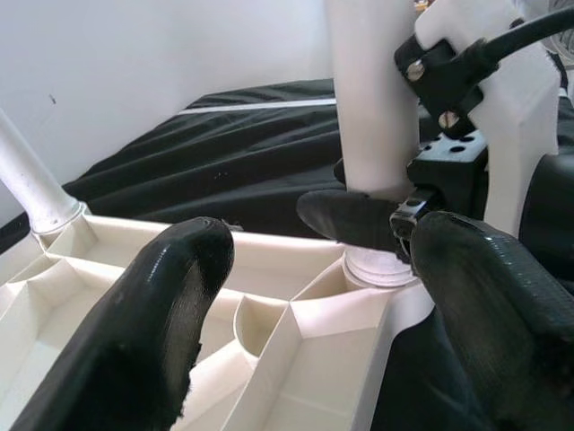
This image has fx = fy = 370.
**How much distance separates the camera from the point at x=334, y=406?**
About 18.8 cm from the camera.

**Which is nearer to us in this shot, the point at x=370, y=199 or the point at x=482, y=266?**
The point at x=482, y=266 is closest.

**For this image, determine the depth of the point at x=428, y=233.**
The point at x=428, y=233 sits about 9.1 cm away.

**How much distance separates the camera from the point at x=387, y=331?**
It's 21.5 cm away.

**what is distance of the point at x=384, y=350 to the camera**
About 21.3 cm from the camera.

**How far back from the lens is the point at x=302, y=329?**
22.5 cm or so.

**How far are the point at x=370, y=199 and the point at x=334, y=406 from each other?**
It comes to 10.7 cm.

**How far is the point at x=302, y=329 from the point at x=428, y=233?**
Roughly 15.0 cm in a straight line.

